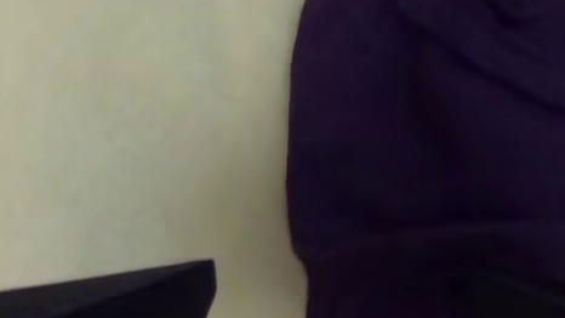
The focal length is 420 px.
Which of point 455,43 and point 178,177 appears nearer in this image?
point 455,43

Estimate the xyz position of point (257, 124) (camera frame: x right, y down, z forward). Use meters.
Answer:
(-0.010, -0.014, 0.168)

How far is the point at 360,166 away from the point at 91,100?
0.114 meters

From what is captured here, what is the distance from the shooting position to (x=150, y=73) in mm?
166

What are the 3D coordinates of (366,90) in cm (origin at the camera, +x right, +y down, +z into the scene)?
(3.1, -2.5, 14.9)

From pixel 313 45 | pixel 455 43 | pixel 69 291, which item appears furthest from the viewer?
pixel 313 45

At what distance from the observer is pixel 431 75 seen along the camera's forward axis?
14.1 cm

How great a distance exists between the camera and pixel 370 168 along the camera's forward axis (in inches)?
5.67

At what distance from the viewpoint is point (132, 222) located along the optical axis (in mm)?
164

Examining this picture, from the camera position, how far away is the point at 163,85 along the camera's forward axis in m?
0.166

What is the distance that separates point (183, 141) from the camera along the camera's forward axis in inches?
6.54

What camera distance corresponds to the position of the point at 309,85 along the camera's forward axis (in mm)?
157

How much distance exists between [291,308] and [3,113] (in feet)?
0.514

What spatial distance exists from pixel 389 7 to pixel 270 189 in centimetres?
8.5

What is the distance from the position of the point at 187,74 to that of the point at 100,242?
0.258 feet

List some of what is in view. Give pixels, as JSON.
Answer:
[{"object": "dark purple-looking shirt", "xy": [494, 134]}]

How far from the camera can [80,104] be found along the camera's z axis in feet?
0.537

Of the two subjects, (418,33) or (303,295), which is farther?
(303,295)
